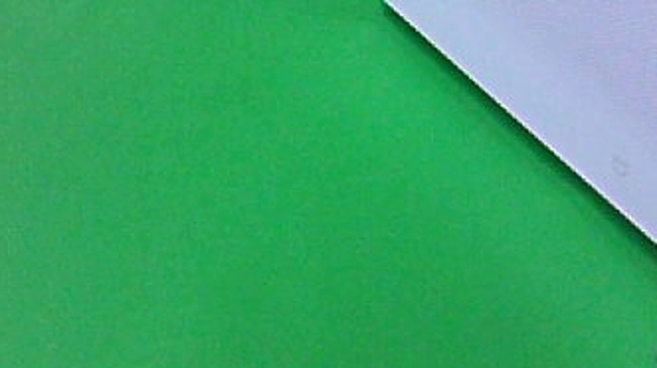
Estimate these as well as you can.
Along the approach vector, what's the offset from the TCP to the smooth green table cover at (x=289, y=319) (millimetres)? 263
